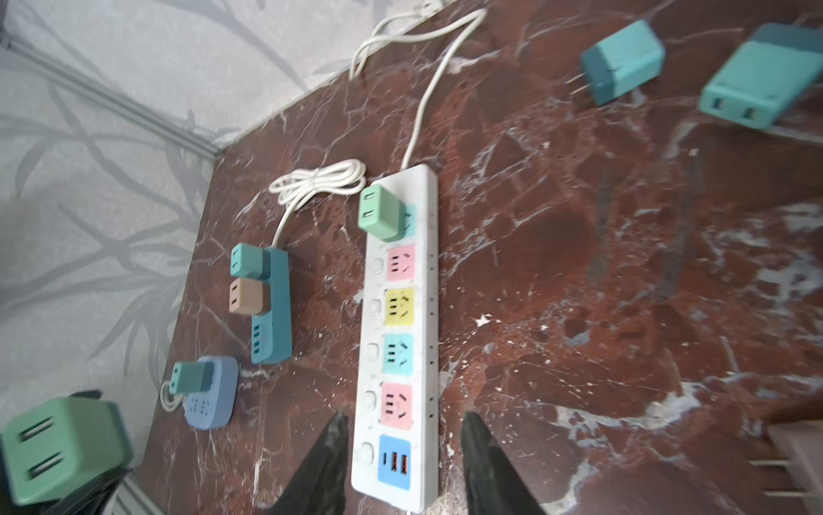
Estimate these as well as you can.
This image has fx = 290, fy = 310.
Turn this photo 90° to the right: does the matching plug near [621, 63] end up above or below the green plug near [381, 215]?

below

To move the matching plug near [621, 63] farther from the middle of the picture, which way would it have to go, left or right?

right

